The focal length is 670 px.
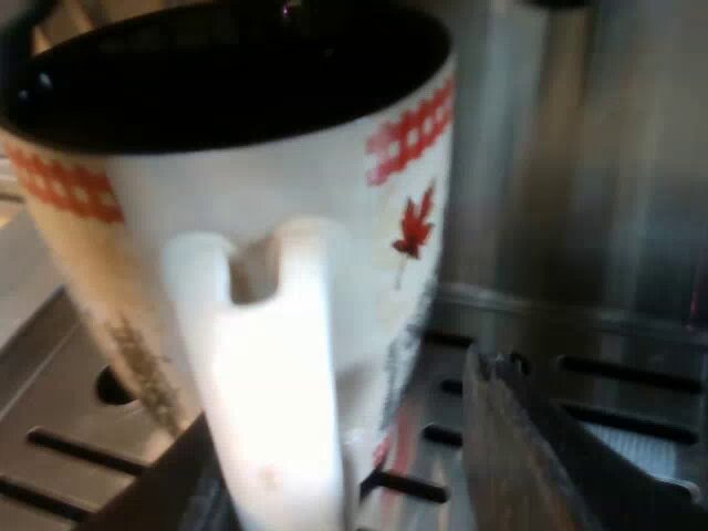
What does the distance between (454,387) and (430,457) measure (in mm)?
24

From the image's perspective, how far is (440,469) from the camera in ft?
0.601

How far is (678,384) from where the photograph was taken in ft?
0.643

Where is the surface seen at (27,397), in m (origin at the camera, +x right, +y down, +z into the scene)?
(-0.108, 0.039, 0.219)

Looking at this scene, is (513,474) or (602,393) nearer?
(513,474)

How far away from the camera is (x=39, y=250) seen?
0.276 metres

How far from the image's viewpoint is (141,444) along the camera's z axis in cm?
20.0

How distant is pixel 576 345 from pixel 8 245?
226 millimetres

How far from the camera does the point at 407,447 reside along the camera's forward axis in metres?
0.189

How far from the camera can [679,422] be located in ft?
0.606

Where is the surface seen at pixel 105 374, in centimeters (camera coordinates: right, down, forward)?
(-8.4, 3.2, 22.2)

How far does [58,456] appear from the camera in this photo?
0.199m

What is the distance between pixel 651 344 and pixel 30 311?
0.212 metres

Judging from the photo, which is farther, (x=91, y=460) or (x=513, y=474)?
(x=91, y=460)

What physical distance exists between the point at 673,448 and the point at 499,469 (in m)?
0.088

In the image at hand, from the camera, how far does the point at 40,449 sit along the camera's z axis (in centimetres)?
20.2

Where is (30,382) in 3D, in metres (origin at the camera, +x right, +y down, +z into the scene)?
(-0.110, 0.034, 0.224)

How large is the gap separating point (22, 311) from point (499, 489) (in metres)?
0.200

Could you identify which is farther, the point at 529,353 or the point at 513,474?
the point at 529,353

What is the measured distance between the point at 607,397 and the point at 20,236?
0.236 meters

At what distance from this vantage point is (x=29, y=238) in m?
0.283
